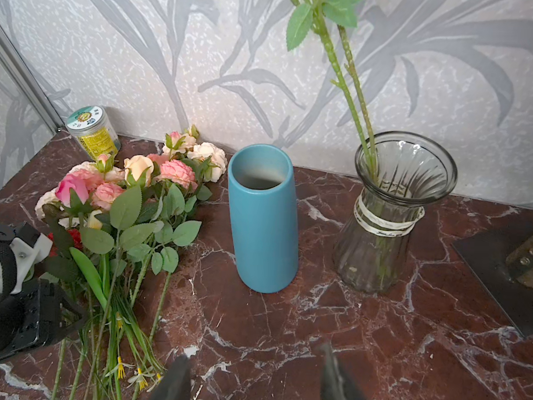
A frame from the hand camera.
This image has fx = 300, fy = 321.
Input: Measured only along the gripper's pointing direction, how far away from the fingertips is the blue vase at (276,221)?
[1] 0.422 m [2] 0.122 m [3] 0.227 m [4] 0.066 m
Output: [3] 0.227 m
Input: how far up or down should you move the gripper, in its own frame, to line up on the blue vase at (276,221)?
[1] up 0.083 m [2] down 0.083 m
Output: [2] down 0.083 m
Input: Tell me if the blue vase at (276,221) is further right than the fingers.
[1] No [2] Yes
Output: [2] Yes
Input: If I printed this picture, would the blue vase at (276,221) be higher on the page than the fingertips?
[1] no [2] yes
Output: [2] yes
